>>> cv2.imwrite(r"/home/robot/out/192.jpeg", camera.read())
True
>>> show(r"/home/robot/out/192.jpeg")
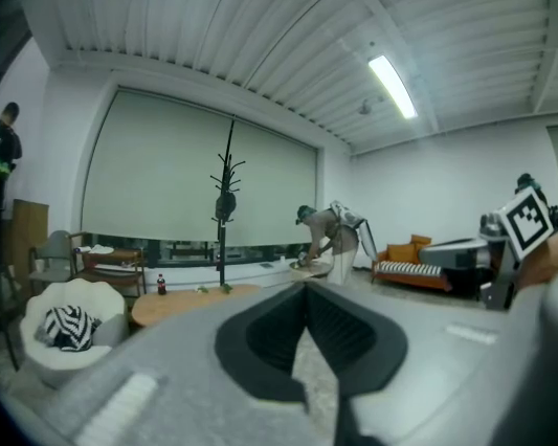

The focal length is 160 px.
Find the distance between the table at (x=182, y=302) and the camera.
3.3 ft.
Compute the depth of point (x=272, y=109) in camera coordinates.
6.8 ft.
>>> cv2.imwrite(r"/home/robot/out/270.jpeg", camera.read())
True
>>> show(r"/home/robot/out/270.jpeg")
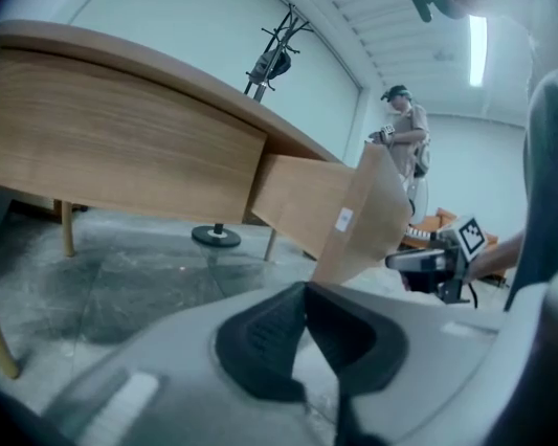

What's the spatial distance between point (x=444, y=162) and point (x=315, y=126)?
7.9 ft.
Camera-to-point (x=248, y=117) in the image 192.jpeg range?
6.8 ft.
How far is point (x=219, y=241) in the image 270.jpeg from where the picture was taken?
2.7 ft.
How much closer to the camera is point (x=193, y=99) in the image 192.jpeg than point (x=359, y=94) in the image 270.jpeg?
1.0 ft.
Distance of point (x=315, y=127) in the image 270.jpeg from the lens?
5.5 ft.
